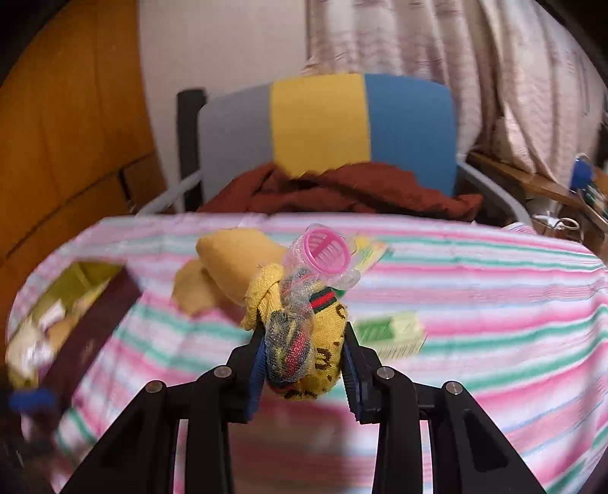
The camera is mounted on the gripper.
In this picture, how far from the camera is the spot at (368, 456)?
Roughly 118 mm.
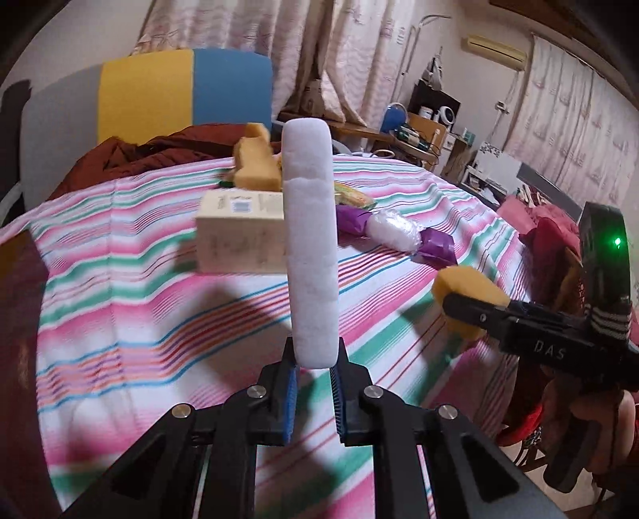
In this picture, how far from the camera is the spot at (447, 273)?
Roughly 181 mm.
